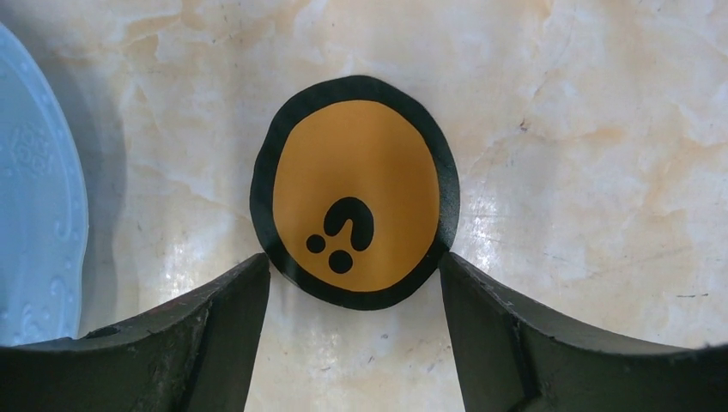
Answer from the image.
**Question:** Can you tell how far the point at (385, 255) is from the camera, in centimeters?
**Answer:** 14.9 centimetres

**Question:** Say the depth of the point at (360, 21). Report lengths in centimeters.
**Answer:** 14.0 centimetres

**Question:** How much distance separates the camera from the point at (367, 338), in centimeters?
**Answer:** 15.7 centimetres

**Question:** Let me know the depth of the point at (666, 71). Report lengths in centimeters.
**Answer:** 14.0 centimetres

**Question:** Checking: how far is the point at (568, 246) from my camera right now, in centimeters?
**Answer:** 15.0 centimetres

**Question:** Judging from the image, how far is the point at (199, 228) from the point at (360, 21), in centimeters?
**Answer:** 10.4 centimetres

